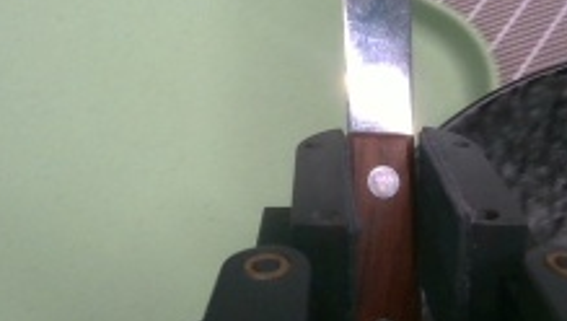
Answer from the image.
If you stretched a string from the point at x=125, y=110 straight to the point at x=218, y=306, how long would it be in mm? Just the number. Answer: 150
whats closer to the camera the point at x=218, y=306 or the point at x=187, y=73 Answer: point at x=218, y=306
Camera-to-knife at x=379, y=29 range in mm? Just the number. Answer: 100
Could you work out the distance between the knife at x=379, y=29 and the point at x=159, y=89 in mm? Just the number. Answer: 120
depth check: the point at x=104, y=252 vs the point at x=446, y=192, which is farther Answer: point at x=104, y=252
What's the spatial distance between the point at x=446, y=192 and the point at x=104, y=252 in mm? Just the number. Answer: 136
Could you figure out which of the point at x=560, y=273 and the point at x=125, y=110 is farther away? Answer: point at x=125, y=110
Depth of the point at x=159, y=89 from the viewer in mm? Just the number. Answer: 204
